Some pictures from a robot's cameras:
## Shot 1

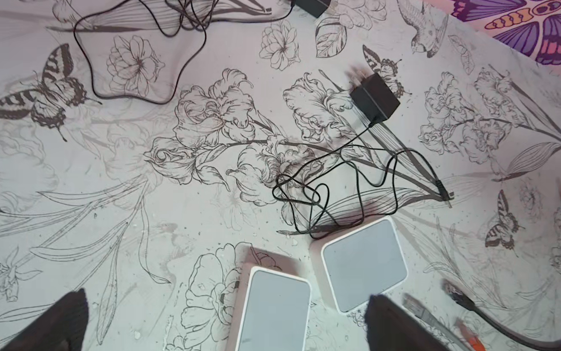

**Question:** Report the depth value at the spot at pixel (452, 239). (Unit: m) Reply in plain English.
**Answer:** The spot at pixel (452, 239) lies at roughly 0.444 m from the camera.

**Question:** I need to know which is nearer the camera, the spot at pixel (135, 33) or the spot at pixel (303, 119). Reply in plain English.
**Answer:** Of the spot at pixel (135, 33) and the spot at pixel (303, 119), the shallower in depth is the spot at pixel (135, 33).

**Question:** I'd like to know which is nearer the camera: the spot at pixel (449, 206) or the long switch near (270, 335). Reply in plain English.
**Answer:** Between the spot at pixel (449, 206) and the long switch near (270, 335), the lens is nearest to the long switch near (270, 335).

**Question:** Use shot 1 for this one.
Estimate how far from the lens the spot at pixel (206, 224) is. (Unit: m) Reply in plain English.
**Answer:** The spot at pixel (206, 224) has a depth from the camera of 0.285 m.

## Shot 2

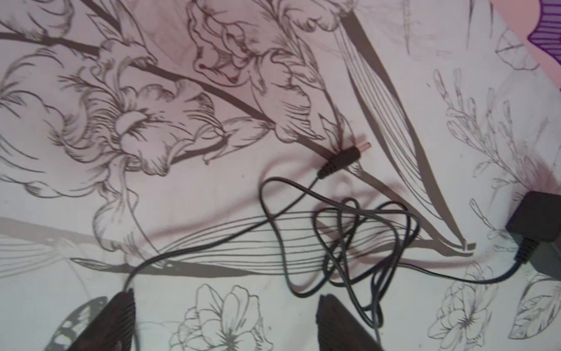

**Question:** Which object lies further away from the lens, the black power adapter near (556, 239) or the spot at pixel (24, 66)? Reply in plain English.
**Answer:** Of the black power adapter near (556, 239) and the spot at pixel (24, 66), the camera is farther from the black power adapter near (556, 239).

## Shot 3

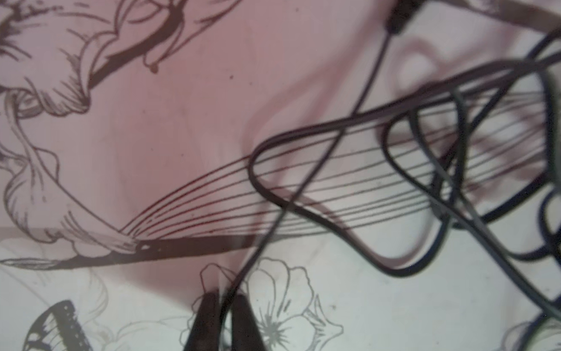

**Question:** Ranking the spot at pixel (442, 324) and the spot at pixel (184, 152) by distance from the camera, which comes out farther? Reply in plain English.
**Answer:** Of the spot at pixel (442, 324) and the spot at pixel (184, 152), the more distant from the viewpoint is the spot at pixel (442, 324).

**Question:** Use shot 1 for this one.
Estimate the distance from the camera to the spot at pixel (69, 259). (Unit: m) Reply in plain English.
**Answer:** From where the picture was taken, the spot at pixel (69, 259) is about 0.226 m away.

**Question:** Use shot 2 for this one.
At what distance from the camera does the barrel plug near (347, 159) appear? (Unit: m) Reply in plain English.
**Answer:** The distance from the camera to the barrel plug near (347, 159) is 0.166 m.

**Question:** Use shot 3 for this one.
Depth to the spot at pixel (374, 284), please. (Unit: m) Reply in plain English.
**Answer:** The z-distance from the camera to the spot at pixel (374, 284) is 0.108 m.

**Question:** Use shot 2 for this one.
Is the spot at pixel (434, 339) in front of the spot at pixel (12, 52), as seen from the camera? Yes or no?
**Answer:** No

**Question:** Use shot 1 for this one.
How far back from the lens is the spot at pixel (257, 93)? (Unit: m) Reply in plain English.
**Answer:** Measured from the camera, the spot at pixel (257, 93) is 0.327 m away.

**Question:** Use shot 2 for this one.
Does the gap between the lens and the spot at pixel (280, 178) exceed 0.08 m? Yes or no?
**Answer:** Yes

